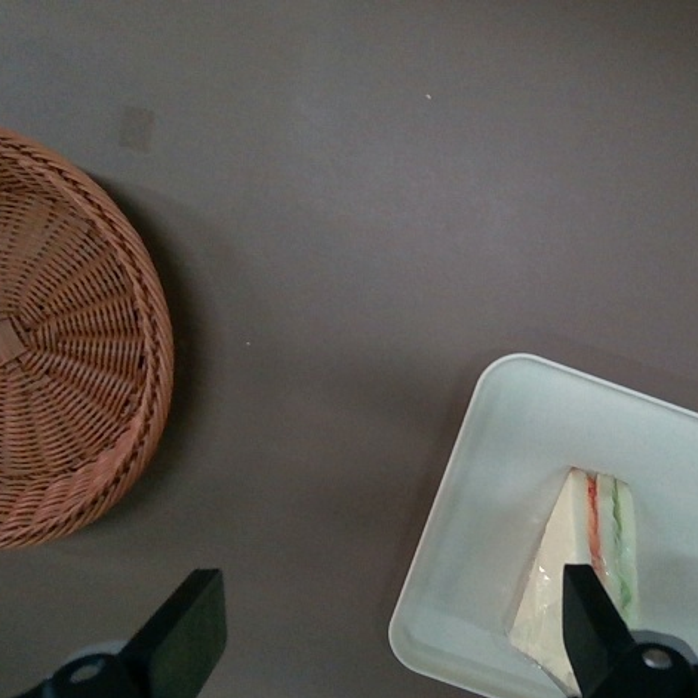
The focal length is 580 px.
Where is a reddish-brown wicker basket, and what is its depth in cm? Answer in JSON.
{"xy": [43, 341], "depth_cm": 42.4}
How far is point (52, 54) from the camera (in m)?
0.416
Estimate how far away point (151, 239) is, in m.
0.427
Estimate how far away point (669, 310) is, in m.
0.411
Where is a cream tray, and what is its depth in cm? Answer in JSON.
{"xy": [695, 467], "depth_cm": 42.2}
